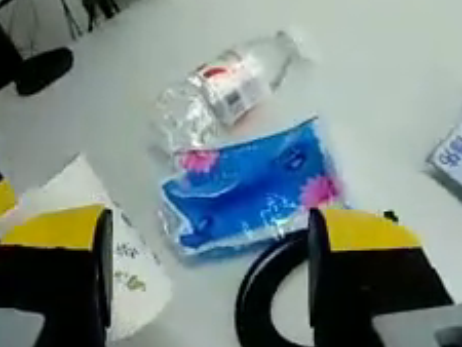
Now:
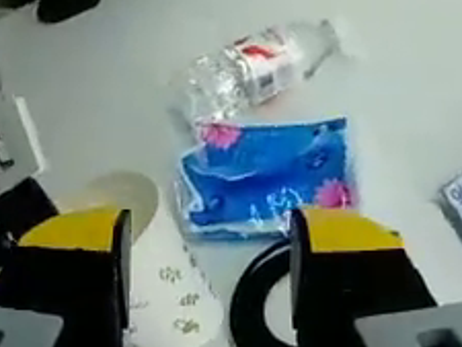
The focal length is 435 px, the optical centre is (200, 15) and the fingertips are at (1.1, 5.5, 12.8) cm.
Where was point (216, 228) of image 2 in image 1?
[209, 247]
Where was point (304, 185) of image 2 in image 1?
[288, 188]
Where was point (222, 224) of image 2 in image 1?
[214, 242]
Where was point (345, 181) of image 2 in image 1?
[328, 174]
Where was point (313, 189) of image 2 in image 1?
[297, 190]
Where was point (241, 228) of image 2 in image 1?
[233, 242]
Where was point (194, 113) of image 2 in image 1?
[171, 145]
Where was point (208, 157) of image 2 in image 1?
[190, 181]
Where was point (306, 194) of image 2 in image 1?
[292, 195]
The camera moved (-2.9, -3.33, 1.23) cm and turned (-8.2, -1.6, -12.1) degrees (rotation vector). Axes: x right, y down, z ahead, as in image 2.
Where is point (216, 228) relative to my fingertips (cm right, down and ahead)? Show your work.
Match in image 1: (209, 247)
Lens distortion: large, but it mostly cancels out here
With the camera's turn undone = (209, 247) rotated by (8.2, 1.6, 12.1) degrees = (181, 171)
Disparity in y = 171 − 228 = -57 px
Pixels from centre = 171 − 15 = 156 px
Depth = (focal length × move down − pixels from centre × move ahead) ÷ disparity = (435 × (-3.33) − 156 × 1.23) ÷ (-57) = (-1448.55 − 191.88) ÷ (-57) = -1640.43 ÷ (-57) = 28.8 cm
Right of the camera ≈ 1.2 cm
Down from the camera ≈ 15.5 cm
From the fingertips = (right, down, depth) − fingertips = (1.2, 15.5, 28.8) − (1.1, 5.5, 12.8) = (0.1, 10.0, 16.0) cm
If I closed now, would that point be between the fingertips? no
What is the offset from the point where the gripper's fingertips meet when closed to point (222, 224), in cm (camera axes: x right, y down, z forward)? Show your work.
Match in image 1: (214, 242)
Lens distortion: large, but it mostly cancels out here
With the camera's turn undone = (214, 242) rotated by (8.2, 1.6, 12.1) degrees = (186, 167)
Disparity in y = 167 − 224 = -57 px
Pixels from centre = 167 − 15 = 152 px
Depth = (focal length × move down − pixels from centre × move ahead) ÷ disparity = (435 × (-3.33) − 152 × 1.23) ÷ (-57) = (-1448.55 − 186.96) ÷ (-57) = -1635.51 ÷ (-57) = 28.7 cm
Right of the camera ≈ 1.6 cm
Down from the camera ≈ 15.1 cm
From the fingertips = (right, down, depth) − fingertips = (1.6, 15.1, 28.7) − (1.1, 5.5, 12.8) = (0.5, 9.6, 15.9) cm
If I closed now, would that point be between the fingertips? no
